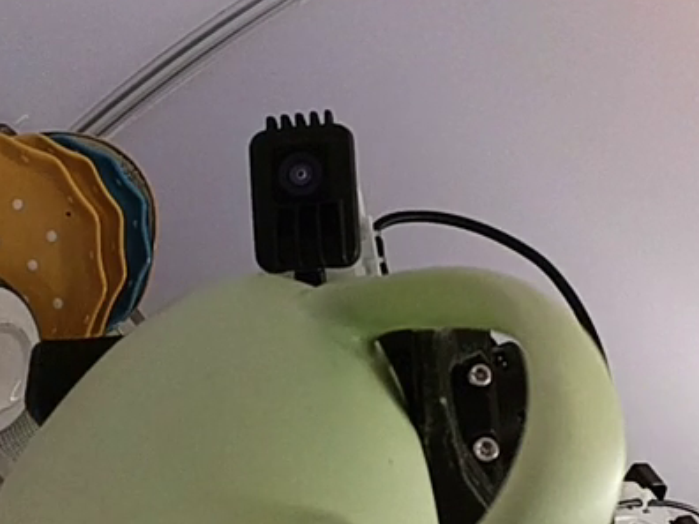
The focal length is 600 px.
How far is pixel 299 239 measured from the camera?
20.1 cm

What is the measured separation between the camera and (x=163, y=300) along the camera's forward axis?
72.9 centimetres

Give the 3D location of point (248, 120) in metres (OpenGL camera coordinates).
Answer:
(-0.128, 0.177, -0.730)

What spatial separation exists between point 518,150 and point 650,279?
22.7 cm

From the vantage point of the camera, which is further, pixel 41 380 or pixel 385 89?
pixel 385 89

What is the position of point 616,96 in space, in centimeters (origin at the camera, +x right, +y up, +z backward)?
(32.9, 21.6, -68.0)

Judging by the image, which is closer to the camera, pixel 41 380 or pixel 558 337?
pixel 558 337

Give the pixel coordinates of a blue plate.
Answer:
[133,207]

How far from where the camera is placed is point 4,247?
391 mm

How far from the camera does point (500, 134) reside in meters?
0.69

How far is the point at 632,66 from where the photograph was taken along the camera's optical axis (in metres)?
0.68

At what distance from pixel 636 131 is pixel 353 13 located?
386mm

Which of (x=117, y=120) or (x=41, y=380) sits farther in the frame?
(x=117, y=120)

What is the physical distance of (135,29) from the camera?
2.066 ft

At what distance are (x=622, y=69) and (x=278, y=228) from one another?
2.126ft

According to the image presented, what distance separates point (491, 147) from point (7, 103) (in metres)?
0.56

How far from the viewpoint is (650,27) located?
0.68 meters

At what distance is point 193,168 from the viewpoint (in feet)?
2.41
